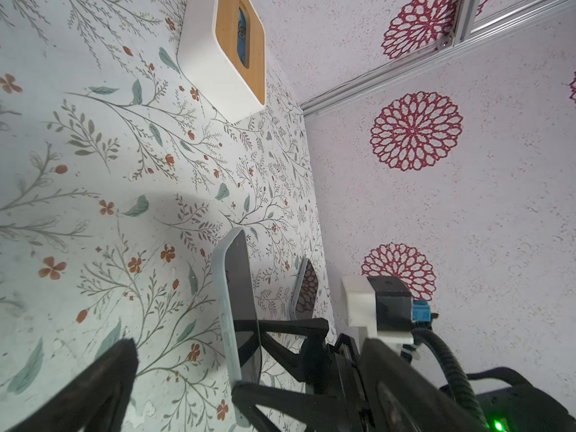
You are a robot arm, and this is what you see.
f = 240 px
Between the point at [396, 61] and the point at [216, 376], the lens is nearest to the point at [216, 376].
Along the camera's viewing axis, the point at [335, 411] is 17 cm out.
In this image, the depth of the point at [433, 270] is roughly 67 cm.
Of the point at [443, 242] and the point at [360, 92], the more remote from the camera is the point at [360, 92].
